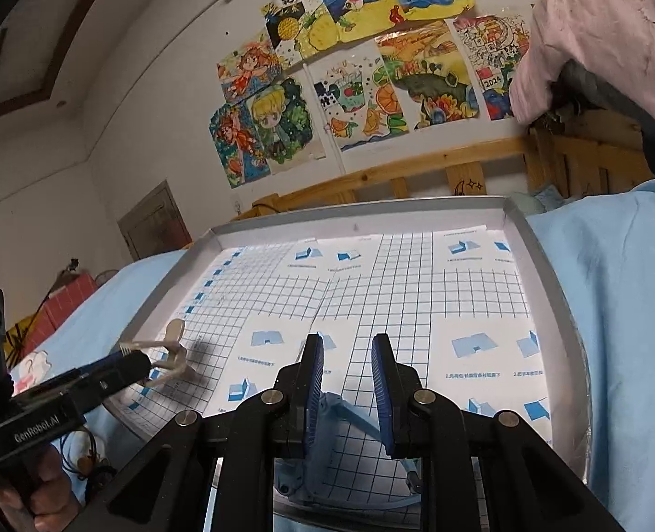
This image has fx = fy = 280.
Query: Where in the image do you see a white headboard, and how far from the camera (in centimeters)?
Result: I can't answer that: there isn't a white headboard in the photo.
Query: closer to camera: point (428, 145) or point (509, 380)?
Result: point (509, 380)
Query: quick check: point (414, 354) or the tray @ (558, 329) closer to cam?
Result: the tray @ (558, 329)
